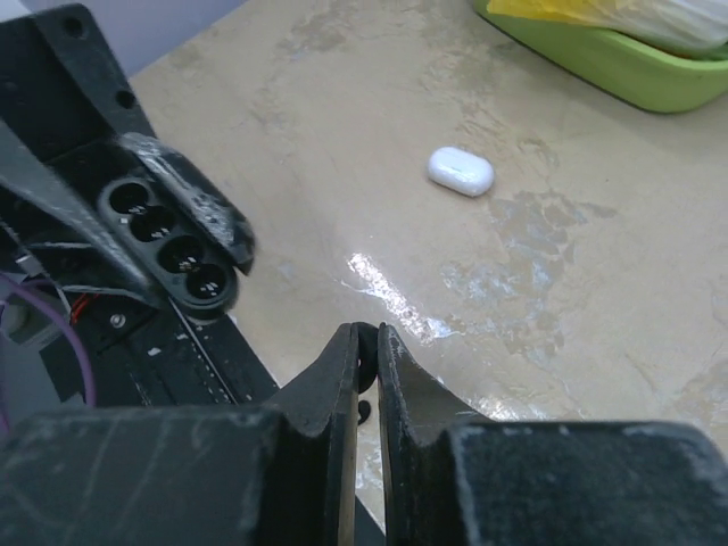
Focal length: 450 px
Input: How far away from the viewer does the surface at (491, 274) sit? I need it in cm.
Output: approximately 40.4cm
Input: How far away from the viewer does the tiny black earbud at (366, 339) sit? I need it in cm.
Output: approximately 13.8cm
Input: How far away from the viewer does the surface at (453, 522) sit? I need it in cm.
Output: approximately 3.1cm
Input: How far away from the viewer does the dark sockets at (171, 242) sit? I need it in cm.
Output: approximately 16.6cm
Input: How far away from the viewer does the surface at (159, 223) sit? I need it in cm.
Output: approximately 17.4cm
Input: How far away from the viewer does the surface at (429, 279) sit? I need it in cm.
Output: approximately 41.2cm
